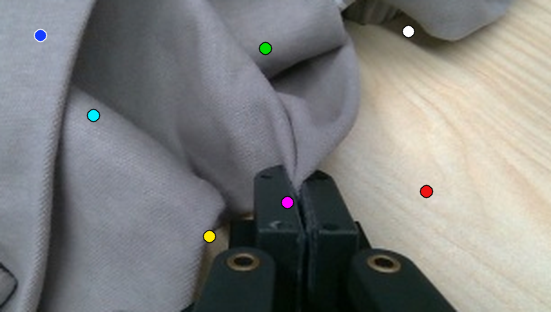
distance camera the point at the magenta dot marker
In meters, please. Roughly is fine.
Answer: 0.09 metres
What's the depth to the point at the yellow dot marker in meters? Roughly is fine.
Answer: 0.09 metres
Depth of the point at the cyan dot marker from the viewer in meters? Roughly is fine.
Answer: 0.08 metres
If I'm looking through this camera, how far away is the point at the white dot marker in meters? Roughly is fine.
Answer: 0.17 metres
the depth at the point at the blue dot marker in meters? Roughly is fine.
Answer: 0.08 metres
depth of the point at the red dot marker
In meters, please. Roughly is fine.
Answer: 0.14 metres
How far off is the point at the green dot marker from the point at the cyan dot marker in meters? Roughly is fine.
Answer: 0.06 metres
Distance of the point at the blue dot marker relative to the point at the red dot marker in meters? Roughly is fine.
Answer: 0.12 metres
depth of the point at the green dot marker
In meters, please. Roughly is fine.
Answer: 0.12 metres
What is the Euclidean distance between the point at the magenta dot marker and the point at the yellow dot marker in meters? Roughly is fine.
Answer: 0.02 metres
